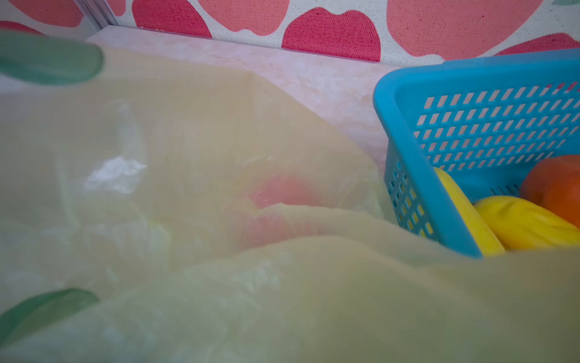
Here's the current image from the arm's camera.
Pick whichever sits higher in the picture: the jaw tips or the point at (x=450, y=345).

the jaw tips

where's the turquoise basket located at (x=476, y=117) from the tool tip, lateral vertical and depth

right by 0.162 m; up by 0.051 m; forward by 0.120 m

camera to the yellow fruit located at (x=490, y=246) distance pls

0.138 m

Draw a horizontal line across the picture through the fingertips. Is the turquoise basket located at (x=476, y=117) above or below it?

above

